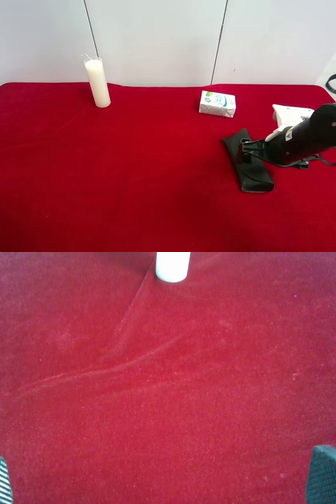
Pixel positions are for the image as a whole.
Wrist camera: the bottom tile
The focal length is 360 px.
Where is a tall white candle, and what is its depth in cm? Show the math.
Position in the image: (171, 263)
Edges: (155, 266), (188, 266)
Size in the image = 188 - 155 = 33 px
Physical size ~ 4.9 cm
Depth = focal length * physical size / size in the image = 360 * 4.9 / 33 = 53.5 cm
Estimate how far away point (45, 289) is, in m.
0.527
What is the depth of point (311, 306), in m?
0.525
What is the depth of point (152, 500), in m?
0.359
